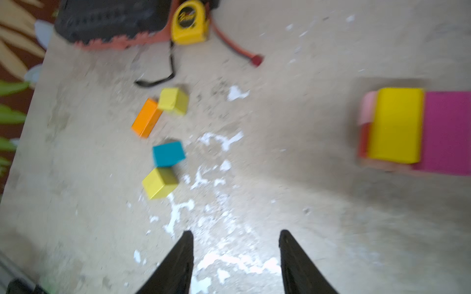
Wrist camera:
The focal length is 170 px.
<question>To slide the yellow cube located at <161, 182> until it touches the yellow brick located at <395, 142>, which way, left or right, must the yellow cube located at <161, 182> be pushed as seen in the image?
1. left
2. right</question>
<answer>2</answer>
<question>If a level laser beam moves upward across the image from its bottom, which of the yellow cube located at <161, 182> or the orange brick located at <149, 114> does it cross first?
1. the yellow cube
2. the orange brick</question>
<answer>1</answer>
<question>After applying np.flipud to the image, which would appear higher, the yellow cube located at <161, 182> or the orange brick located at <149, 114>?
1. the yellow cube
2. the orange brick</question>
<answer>1</answer>
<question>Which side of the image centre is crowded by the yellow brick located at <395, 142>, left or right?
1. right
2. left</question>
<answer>1</answer>
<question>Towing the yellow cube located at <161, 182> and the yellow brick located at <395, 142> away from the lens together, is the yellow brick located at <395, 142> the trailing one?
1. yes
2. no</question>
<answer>1</answer>
